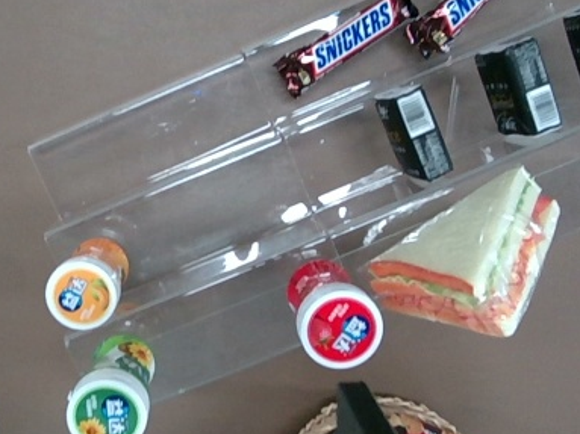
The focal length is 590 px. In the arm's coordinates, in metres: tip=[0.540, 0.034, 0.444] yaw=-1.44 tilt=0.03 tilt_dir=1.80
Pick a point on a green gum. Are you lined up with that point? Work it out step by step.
Green gum: at (108, 406)
Where the gripper would land: (213, 182)
Gap right in the image ≈ -0.069 m
Gap up in the image ≈ -0.124 m
Image right, in the arm's axes = (cos(yaw), sin(yaw)) = (cos(-1.44), sin(-1.44)) = (0.130, -0.991)
Image up, in the arm's axes = (-sin(yaw), cos(yaw)) = (0.991, 0.130)
Move = gap right * image right + gap up * image up = -0.069 * (0.130, -0.991) + (-0.124) * (0.991, 0.130) = (-0.132, 0.052) m
Target = tip + move = (0.540, 0.034) + (-0.132, 0.052) = (0.408, 0.086) m
Length of the move = sqrt((-0.132)^2 + 0.052^2) = 0.142 m
Lined up (within 0.02 m)? 0.142 >= 0.02, so no
